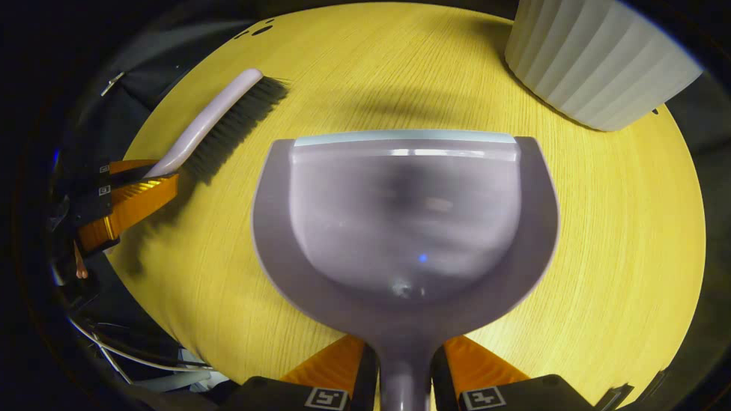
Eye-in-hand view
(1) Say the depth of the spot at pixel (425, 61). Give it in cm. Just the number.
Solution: 22.6
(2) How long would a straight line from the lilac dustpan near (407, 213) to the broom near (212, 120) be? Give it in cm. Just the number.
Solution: 19.7
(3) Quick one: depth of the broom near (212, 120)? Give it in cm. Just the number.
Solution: 17.3
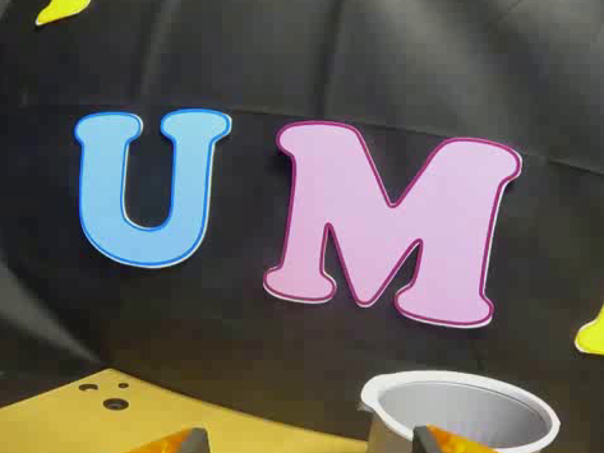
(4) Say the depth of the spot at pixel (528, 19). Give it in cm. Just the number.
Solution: 47.7
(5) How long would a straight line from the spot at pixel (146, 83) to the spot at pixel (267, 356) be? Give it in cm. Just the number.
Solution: 60.3
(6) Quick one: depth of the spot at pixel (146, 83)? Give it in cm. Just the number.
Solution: 67.6
